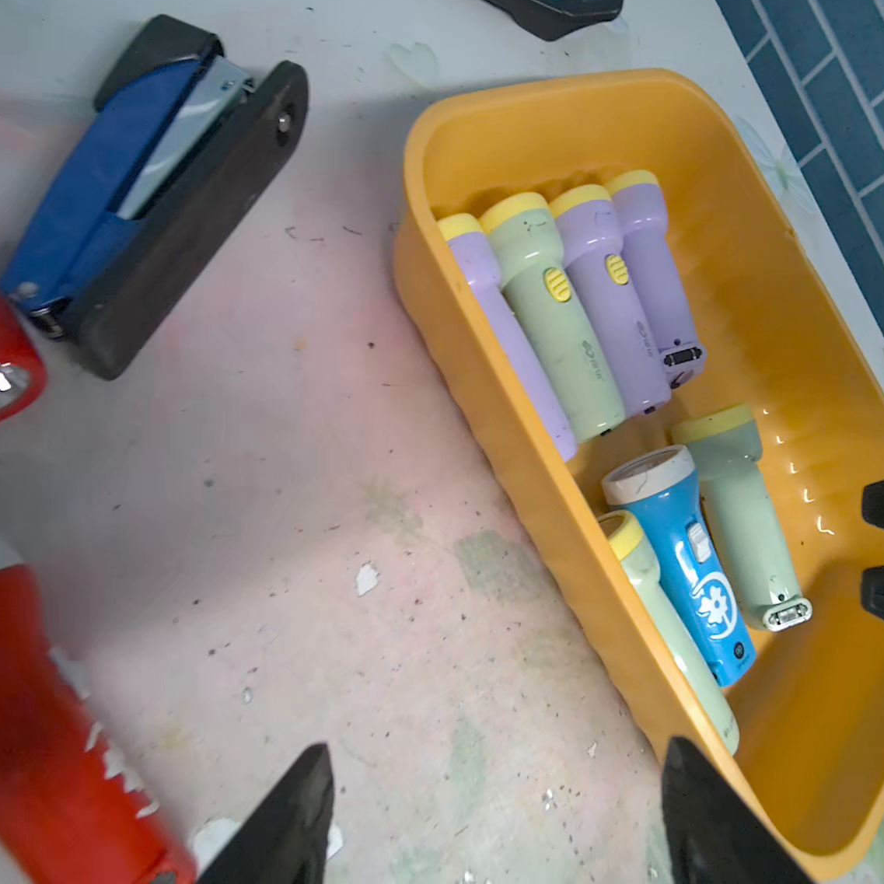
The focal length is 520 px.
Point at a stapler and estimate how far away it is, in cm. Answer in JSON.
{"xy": [185, 147], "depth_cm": 21.5}
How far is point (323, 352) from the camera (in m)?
0.25
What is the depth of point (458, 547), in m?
0.25
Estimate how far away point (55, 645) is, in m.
0.18
